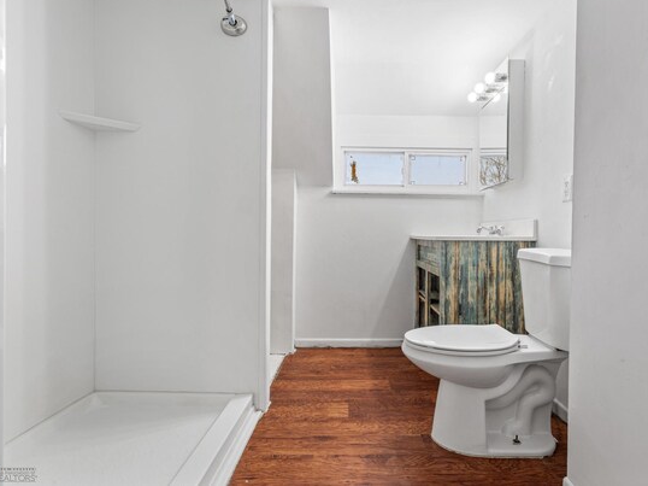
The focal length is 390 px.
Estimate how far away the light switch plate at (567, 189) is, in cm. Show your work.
Edge pixels: (567, 175), (567, 202)
Physical span ≈ 12.2 cm
Span in the image = 202 - 175 = 27 px
Depth = focal length × physical span / span in the image = 390 × 12.2 / 27 = 176.2 cm
